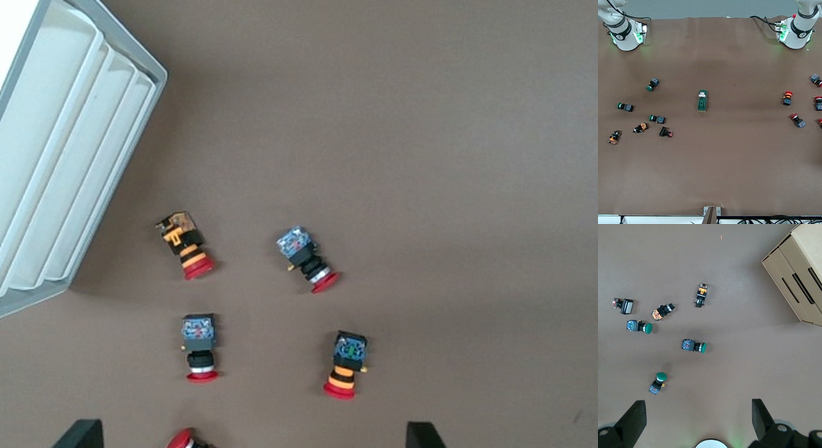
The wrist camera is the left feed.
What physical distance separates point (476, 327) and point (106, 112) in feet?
1.586

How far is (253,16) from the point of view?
60.2cm

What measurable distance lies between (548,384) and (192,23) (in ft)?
1.997

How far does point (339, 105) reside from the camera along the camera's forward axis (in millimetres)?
609

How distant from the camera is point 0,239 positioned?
1.327 ft

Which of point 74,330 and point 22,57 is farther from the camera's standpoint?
point 74,330

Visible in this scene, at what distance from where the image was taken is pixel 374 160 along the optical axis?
0.613m

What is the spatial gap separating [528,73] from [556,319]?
0.296 m

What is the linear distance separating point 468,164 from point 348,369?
279 mm

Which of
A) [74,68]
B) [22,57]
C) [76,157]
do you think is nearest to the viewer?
[22,57]

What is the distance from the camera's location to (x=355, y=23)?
0.605 m

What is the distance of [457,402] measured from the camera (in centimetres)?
62.8

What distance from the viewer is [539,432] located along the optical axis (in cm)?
63.2

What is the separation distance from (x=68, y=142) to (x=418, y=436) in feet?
1.305

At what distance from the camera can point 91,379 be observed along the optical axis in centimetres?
61.8

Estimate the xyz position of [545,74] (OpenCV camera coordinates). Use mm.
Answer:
(287, -173, 613)

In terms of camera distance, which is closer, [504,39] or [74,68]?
[74,68]

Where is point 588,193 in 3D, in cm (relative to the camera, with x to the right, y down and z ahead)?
(34.6, -3.5, 62.1)

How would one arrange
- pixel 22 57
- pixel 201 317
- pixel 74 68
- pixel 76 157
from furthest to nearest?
pixel 201 317, pixel 76 157, pixel 74 68, pixel 22 57

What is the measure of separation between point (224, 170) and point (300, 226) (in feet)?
0.363

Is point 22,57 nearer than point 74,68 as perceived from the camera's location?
Yes

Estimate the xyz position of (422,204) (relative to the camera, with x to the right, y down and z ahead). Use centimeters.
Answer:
(14.6, -2.2, 61.7)

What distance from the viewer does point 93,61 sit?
398 millimetres
